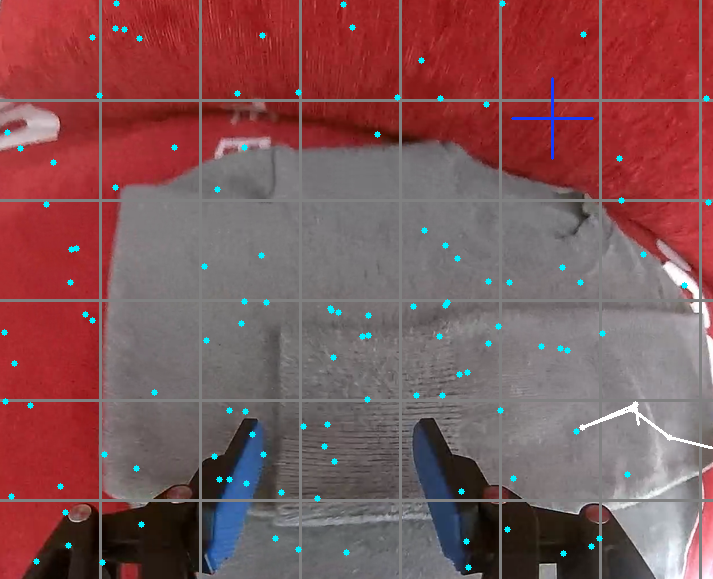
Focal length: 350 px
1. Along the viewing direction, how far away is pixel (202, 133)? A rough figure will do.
Approximately 8 inches
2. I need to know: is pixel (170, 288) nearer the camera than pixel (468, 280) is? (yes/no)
Yes
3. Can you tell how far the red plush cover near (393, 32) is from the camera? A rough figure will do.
Approximately 6 inches
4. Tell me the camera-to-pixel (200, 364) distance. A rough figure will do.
Approximately 5 inches
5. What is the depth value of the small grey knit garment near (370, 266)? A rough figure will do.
Approximately 7 inches
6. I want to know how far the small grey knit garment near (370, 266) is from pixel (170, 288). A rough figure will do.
Approximately 4 inches
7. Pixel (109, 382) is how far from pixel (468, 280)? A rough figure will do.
Approximately 7 inches
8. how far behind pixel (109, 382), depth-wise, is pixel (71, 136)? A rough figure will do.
Approximately 3 inches
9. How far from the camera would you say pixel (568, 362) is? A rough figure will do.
Approximately 7 inches
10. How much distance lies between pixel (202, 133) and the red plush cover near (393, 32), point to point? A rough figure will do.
Approximately 6 inches
